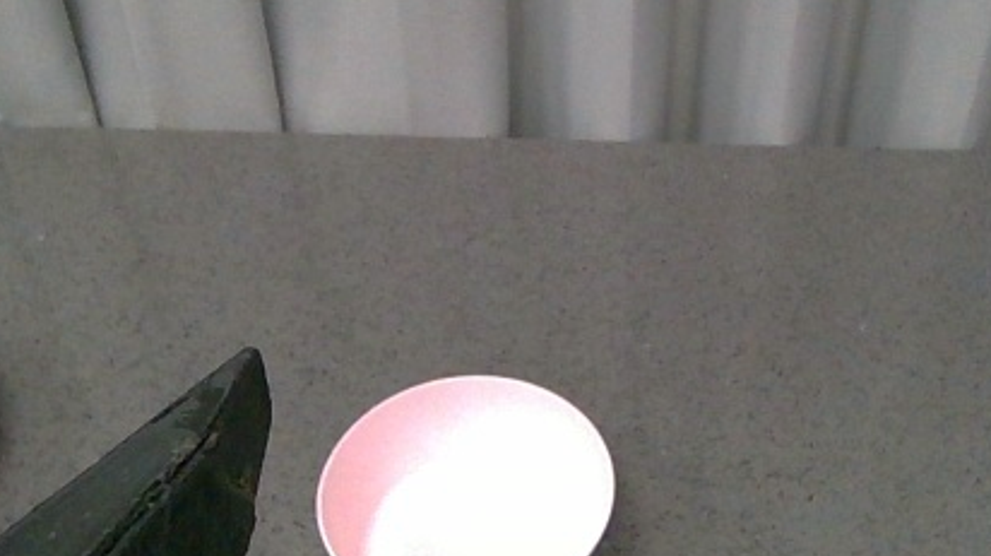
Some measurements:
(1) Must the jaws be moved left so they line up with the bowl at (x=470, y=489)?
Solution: yes
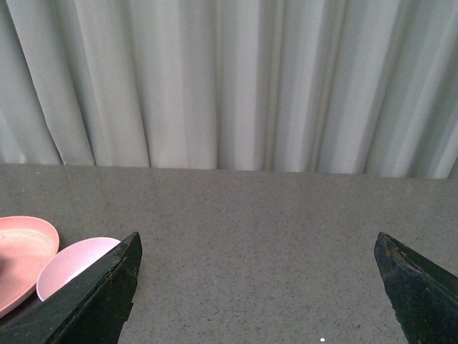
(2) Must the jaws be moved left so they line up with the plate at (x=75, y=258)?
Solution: yes
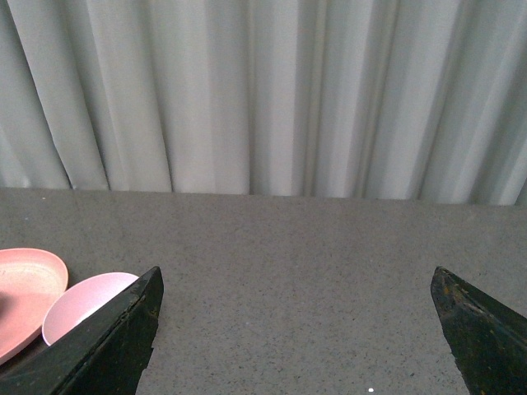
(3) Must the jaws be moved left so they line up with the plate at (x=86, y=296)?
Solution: yes
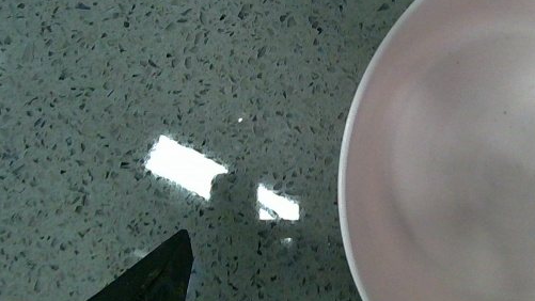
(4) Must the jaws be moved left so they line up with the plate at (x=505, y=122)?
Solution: no
